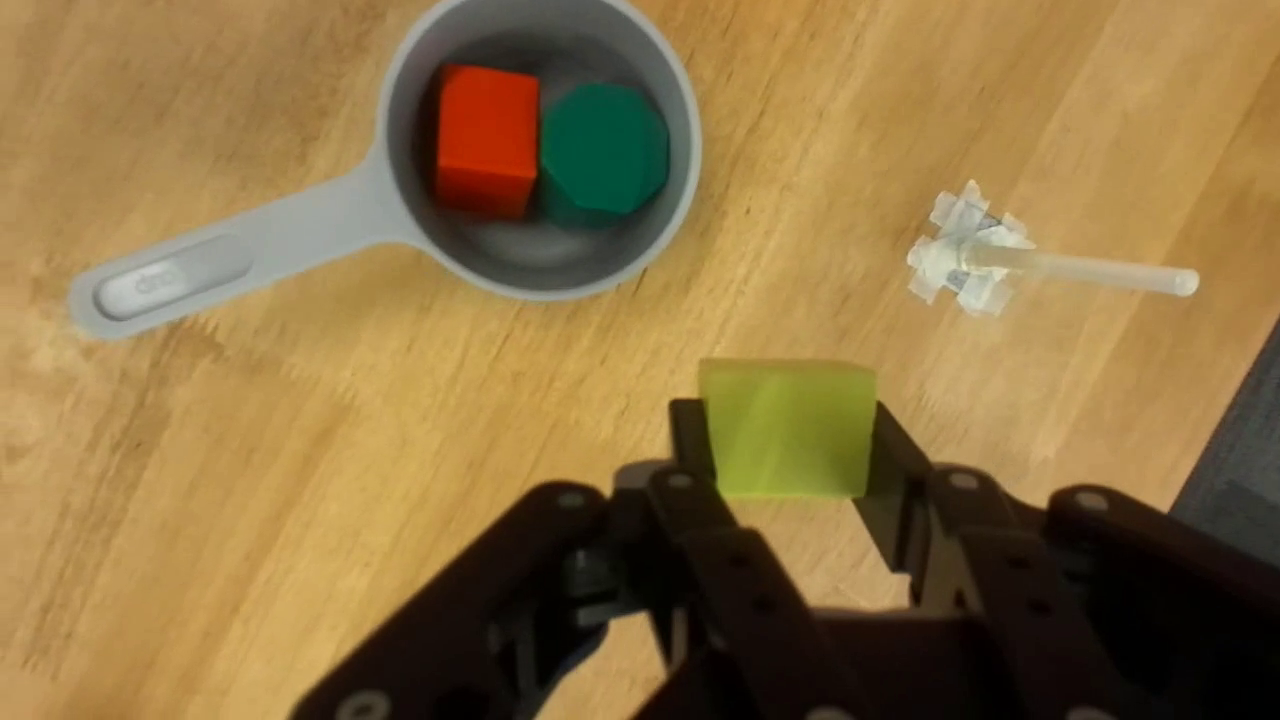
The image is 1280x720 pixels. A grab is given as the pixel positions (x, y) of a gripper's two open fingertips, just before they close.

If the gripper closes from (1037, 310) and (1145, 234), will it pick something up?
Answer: Yes

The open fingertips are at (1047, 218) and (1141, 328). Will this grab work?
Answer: Yes

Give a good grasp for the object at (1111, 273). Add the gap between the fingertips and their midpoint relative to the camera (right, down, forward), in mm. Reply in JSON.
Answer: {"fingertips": [[1100, 222], [1120, 315]], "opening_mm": 29, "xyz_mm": [138, -28, 217]}

